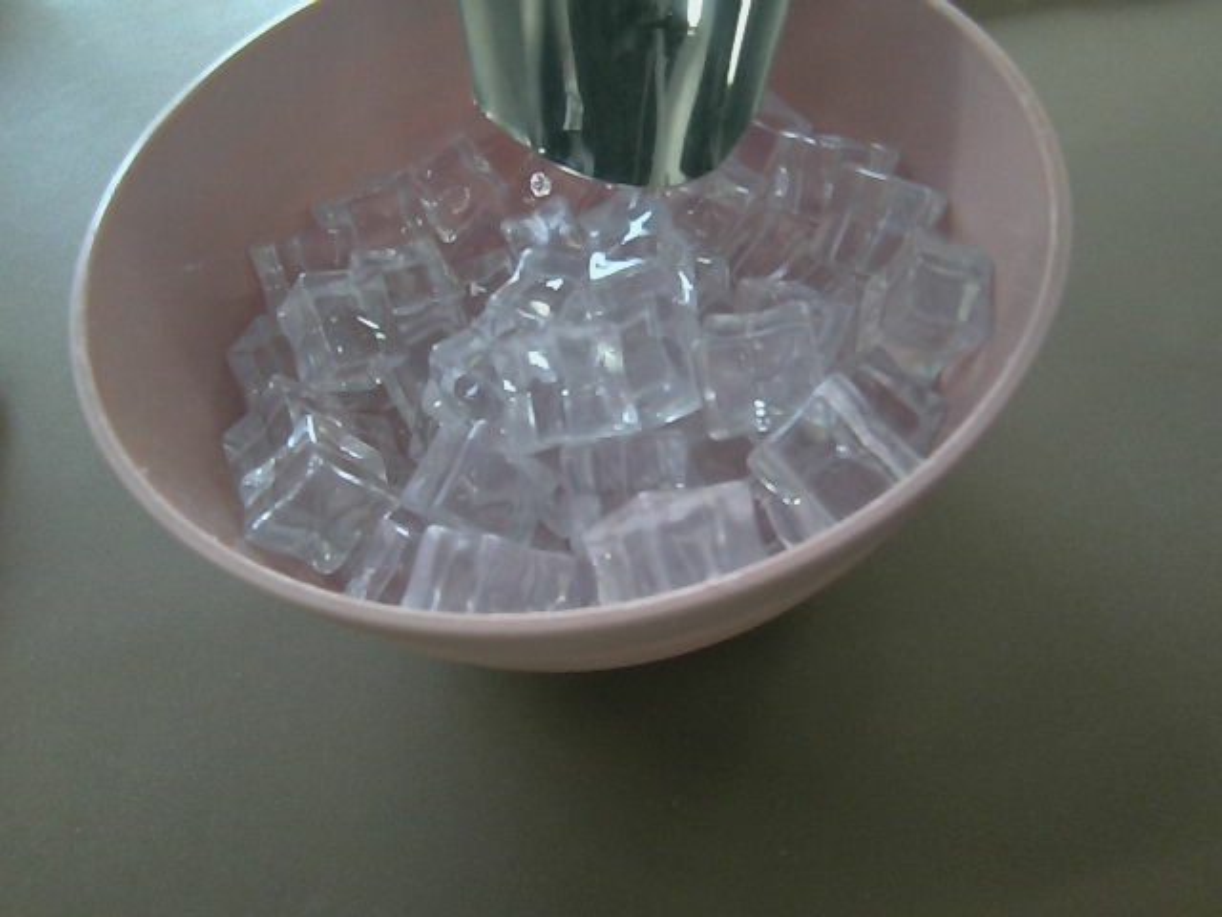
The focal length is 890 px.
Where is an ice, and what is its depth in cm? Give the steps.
Position in the image: (464, 572)
Opposite edges: (415, 565), (574, 591)
Size in pixels = √((574 - 415)² + (591 - 565)²) = 161 px
Physical size ≈ 3.2 cm
Depth = focal length · physical size / size in pixels = 890 · 3.2 / 161 = 17.7 cm
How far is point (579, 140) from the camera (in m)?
0.179
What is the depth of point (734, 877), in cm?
20.1
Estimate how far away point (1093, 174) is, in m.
0.302
